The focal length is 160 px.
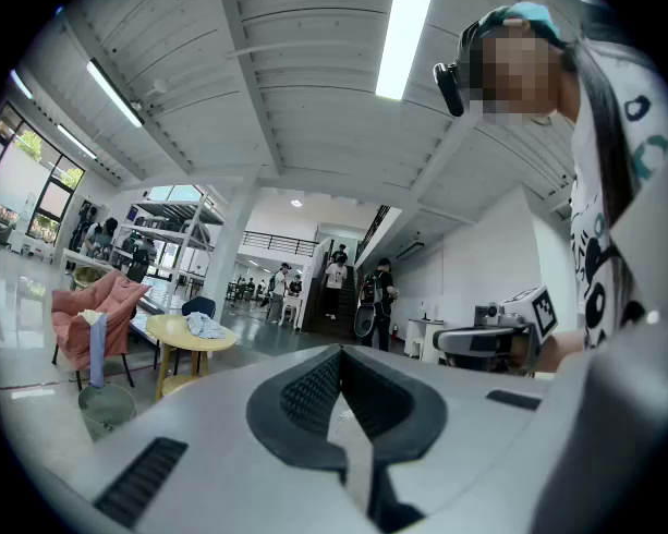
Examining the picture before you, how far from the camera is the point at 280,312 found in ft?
13.062

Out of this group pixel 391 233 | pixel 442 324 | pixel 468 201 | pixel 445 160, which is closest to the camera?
pixel 445 160

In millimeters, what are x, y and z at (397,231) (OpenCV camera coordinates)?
(1270, -716, 3134)

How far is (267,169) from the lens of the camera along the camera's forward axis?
7.287 feet

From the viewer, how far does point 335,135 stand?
1609mm

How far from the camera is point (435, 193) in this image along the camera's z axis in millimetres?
2107

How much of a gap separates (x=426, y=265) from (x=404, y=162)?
2.731 metres

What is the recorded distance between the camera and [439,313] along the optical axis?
2.926 m

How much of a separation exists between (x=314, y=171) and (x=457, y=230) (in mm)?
2859

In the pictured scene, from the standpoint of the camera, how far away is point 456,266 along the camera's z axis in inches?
105.52

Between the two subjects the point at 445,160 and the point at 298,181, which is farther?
the point at 298,181

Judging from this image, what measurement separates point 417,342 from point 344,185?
307.4 cm

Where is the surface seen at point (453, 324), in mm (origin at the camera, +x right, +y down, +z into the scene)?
(2136, 1024, 2447)

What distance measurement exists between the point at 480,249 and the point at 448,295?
3.571ft

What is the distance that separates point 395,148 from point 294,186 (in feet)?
4.877

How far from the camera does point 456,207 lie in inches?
87.84

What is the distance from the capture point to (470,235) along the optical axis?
2374mm

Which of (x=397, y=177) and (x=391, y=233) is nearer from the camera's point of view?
(x=397, y=177)

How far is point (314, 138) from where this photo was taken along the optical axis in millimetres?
1690

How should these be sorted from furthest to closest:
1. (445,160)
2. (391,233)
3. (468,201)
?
(391,233) → (468,201) → (445,160)

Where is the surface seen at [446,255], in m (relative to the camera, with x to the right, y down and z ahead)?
(2.342, -0.242, 3.022)

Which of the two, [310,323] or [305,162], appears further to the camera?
[310,323]

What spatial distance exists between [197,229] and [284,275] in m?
2.455
